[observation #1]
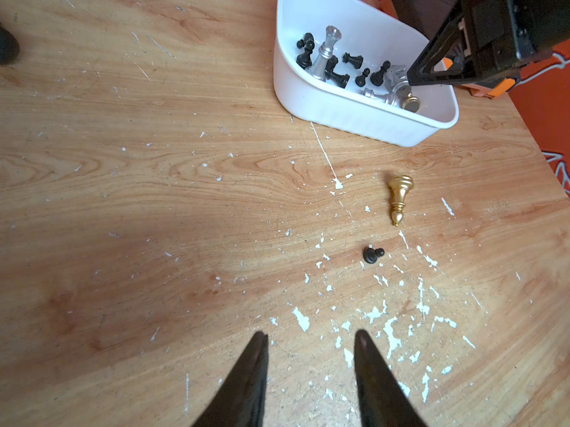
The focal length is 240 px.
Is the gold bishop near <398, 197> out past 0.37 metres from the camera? no
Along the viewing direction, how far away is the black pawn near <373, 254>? 0.243 metres
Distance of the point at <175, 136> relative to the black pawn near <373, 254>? 0.222 metres
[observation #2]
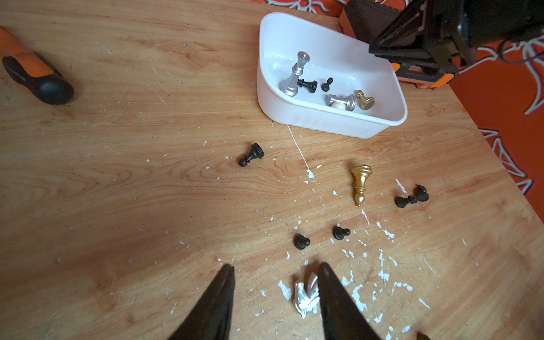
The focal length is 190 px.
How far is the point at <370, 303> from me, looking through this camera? 0.233 metres
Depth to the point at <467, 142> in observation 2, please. 0.457 metres
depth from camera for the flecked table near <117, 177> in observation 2 0.198 metres
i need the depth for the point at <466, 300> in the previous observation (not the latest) 0.271 metres
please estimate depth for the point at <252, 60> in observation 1 0.294 metres
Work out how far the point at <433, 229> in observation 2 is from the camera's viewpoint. 0.315 metres
